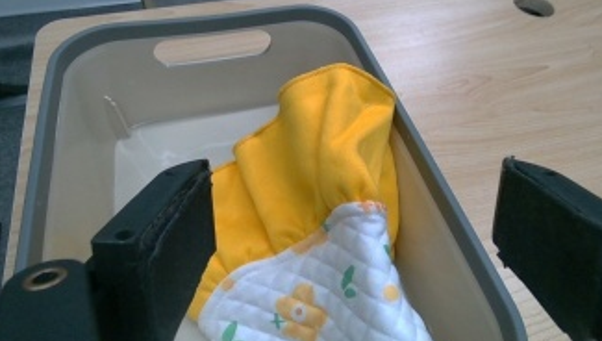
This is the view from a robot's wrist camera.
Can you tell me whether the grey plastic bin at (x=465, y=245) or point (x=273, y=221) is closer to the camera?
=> The grey plastic bin at (x=465, y=245).
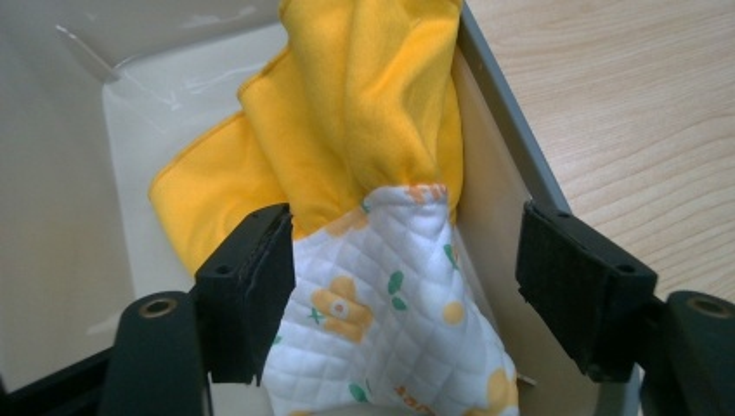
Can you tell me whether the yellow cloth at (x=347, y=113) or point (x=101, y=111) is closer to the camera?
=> The yellow cloth at (x=347, y=113).
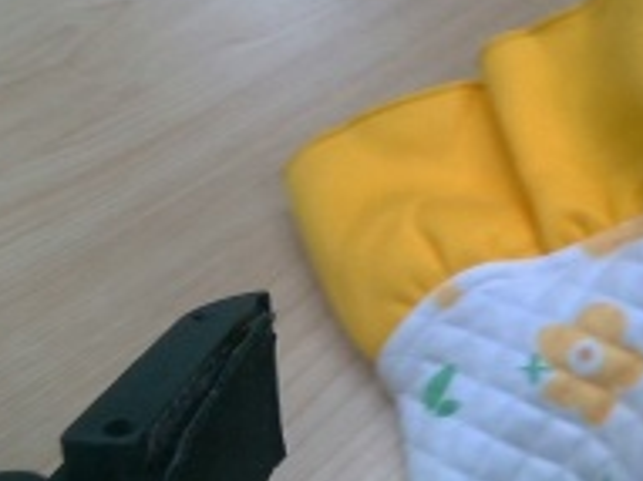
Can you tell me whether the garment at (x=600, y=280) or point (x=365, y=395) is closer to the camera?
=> The garment at (x=600, y=280).
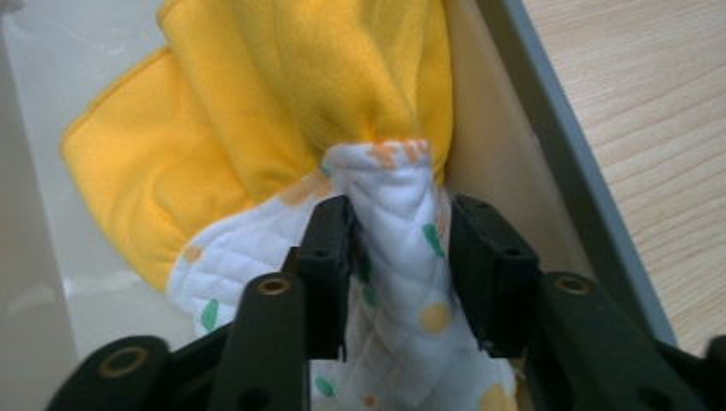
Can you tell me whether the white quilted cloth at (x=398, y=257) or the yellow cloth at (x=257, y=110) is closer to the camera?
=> The white quilted cloth.
